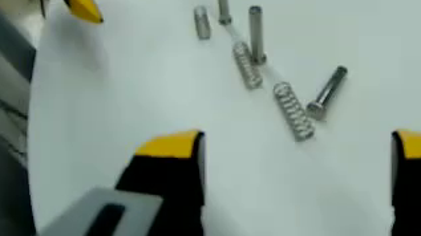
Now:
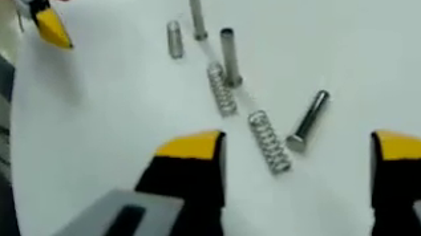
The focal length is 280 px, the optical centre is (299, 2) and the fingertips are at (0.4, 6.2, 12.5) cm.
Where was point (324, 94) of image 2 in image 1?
[342, 69]
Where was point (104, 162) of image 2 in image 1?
[122, 134]
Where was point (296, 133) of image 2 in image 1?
[318, 101]
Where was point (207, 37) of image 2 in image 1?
[231, 22]
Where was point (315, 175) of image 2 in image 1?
[334, 145]
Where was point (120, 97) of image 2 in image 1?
[147, 72]
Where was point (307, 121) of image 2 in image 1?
[327, 92]
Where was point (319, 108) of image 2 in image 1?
[338, 81]
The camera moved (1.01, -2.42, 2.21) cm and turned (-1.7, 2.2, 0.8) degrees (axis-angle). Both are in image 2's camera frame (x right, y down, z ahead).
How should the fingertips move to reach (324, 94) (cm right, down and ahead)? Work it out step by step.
In image 1: (342, 69)
Lens distortion: small
With the camera's turn undone = (342, 69) rotated by (1.7, -2.2, -0.8) degrees = (332, 59)
Parallax in y = 59 - 94 = -35 px
Pixels from centre = 59 - 2 = 57 px
Depth = (focal length * move down - pixels from centre * move ahead) / parallax = (280 * (-2.42) - 57 * 2.21) / (-35) = (-677.6 - 125.97) / (-35) = -803.57 / (-35) = 23.0 cm
Right of the camera: about 2.1 cm
Down from the camera: about 7.9 cm
Offset = (right, down, depth) - fingertips = (2.1, 7.9, 23.0) - (0.4, 6.2, 12.5) = (1.7, 1.7, 10.5) cm
Between the fingers? no
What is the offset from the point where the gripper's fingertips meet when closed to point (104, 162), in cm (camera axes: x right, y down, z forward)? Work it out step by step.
In image 1: (122, 134)
Lens distortion: too large to triangulate
Depth by eye: about 15.0 cm
Right of the camera: about -15.2 cm
Down from the camera: about 12.4 cm
Offset = (right, down, depth) - fingertips = (-15.2, 12.4, 15.0) - (0.4, 6.2, 12.5) = (-15.6, 6.2, 2.5) cm
Between the fingers? no
